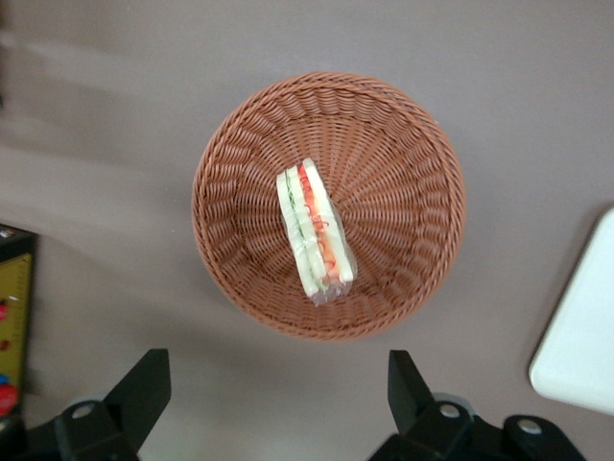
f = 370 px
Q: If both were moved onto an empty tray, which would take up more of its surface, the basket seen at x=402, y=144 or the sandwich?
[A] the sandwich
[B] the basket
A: [B] the basket
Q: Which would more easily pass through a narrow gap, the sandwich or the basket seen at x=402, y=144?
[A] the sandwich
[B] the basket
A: [A] the sandwich
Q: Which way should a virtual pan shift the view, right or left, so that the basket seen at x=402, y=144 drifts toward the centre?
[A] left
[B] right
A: [B] right
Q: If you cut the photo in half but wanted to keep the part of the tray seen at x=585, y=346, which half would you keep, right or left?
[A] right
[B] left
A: [A] right
